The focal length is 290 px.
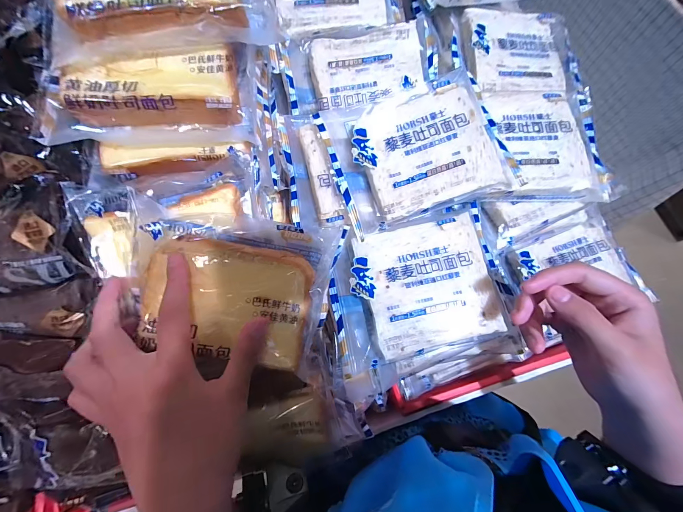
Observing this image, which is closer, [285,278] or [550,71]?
[285,278]

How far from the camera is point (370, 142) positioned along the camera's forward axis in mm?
245

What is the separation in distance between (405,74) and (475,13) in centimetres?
10.8

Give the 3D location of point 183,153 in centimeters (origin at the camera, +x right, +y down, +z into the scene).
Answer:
(-12.3, -8.1, 23.0)

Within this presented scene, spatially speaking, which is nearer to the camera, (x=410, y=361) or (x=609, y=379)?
(x=609, y=379)

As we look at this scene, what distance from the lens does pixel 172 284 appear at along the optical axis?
7.42 inches

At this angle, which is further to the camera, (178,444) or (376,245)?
(376,245)

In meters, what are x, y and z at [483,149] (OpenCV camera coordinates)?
(0.115, -0.087, 0.239)

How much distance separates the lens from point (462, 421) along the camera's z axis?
331 millimetres

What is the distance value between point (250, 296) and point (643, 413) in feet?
0.85

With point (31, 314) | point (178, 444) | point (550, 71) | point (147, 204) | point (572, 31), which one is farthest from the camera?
point (572, 31)

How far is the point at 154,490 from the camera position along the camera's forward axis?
0.519 feet

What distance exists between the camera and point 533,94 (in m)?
0.27

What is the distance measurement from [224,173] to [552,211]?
28.4 centimetres

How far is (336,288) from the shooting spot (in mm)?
247

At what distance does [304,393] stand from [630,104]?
58.90 inches

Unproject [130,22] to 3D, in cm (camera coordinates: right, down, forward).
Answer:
(-13.7, -15.1, 19.1)

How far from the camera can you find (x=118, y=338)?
177 millimetres

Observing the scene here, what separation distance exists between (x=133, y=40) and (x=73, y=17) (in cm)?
3.0

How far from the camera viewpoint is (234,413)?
0.592ft

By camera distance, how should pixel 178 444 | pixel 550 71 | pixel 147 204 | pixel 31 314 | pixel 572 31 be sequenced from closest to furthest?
pixel 178 444
pixel 147 204
pixel 31 314
pixel 550 71
pixel 572 31

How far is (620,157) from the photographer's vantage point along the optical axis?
111.1 centimetres

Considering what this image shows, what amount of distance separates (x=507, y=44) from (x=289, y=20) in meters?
0.22
